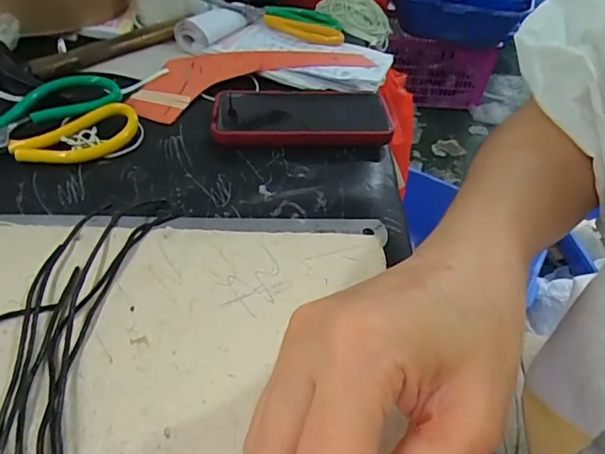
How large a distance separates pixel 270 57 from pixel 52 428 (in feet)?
1.444

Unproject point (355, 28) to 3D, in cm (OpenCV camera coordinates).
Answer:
(7.1, -26.7, 64.6)

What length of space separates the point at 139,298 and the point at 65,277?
45 millimetres

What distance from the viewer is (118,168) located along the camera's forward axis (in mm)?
396

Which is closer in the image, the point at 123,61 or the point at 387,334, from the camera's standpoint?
the point at 387,334

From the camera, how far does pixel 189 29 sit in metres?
0.530

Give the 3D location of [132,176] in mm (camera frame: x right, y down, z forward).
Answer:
(-138, -41, 389)

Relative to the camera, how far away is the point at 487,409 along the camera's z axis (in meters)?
0.140

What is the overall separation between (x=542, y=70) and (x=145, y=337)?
0.871 ft

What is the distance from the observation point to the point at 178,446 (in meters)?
0.213

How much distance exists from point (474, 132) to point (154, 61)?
1811 mm

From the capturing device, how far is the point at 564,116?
266 mm

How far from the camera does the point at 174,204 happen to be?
14.45 inches

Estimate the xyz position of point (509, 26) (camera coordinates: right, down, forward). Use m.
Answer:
(0.872, -0.844, 2.025)

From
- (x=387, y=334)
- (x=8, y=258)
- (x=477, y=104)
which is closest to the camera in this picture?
(x=387, y=334)

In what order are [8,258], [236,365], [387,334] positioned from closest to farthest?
[387,334] → [236,365] → [8,258]

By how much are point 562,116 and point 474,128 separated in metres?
1.977

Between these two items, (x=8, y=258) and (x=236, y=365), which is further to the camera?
(x=8, y=258)

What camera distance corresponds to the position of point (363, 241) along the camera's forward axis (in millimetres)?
318

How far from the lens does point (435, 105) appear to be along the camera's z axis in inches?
87.36

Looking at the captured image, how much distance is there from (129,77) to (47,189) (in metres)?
0.186

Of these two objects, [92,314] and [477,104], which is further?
[477,104]

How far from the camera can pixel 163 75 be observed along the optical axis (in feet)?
1.643
